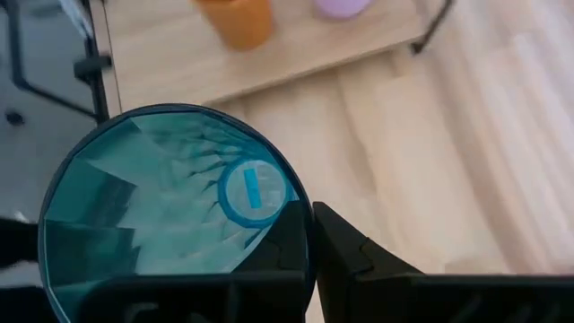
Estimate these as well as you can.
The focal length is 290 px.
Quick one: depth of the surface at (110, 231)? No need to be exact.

The surface at (110, 231) sits about 5 in away.

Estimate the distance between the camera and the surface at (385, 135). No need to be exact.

Roughly 15 in from the viewpoint.

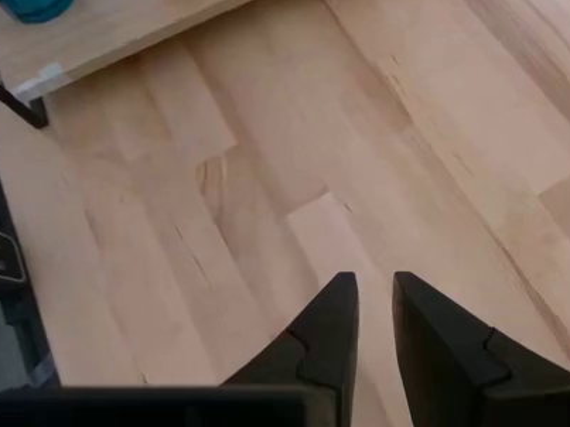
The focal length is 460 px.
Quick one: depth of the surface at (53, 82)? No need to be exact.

The surface at (53, 82) sits about 16 in away.

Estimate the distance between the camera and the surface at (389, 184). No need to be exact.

Roughly 14 in from the viewpoint.

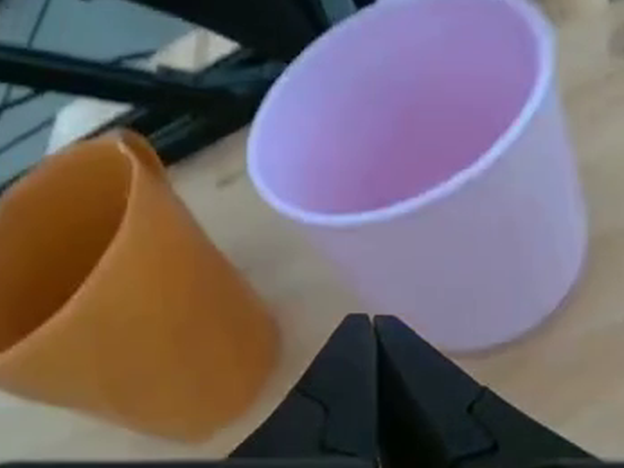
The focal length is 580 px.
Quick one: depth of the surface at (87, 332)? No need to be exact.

The surface at (87, 332) sits about 6 in away.

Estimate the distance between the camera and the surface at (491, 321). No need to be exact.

Roughly 7 in from the viewpoint.

